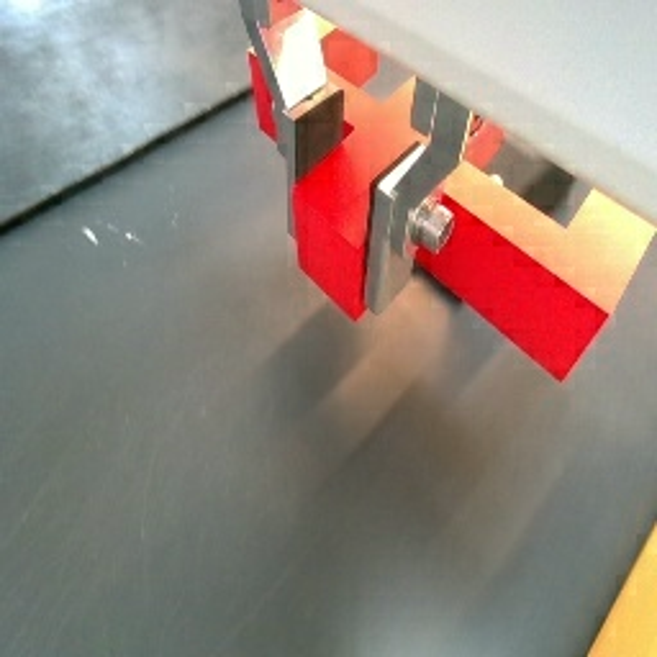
Give me the range from the camera to the spot at pixel (70, 437). I need it in centimeters. Leave out the unit. -> 20.6
How far is the spot at pixel (198, 586) from where the picture was taken, in centimeters? Leave out the unit. -> 17.2
depth from camera for the spot at pixel (465, 514)
I need it in centimeters. Leave out the unit. -> 18.4
Between the spot at pixel (547, 517) and the spot at pixel (286, 309), how much farther out is the latter, in centimeters? Leave out the unit. -> 6.0
Depth-wise, the spot at pixel (147, 496) or the spot at pixel (375, 375): which comes first? -> spot at pixel (147, 496)
What's the spatial distance between the spot at pixel (547, 517) and the spot at pixel (465, 514), in centimeters? Leave out the unit. -> 3.7
